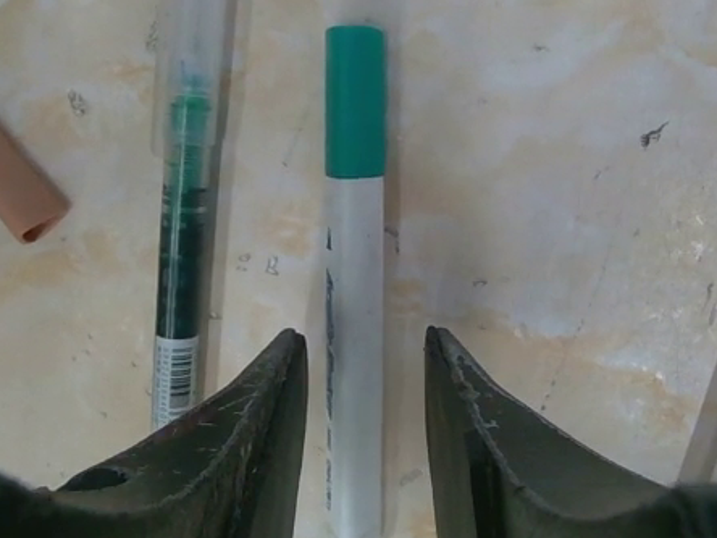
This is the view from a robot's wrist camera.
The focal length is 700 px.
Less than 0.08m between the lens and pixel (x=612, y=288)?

No.

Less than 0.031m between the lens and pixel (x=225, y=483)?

No.

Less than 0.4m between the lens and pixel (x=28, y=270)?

Yes.

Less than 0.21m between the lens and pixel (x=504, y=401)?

Yes.

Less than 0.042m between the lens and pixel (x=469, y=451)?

No.

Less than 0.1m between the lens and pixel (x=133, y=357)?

No.

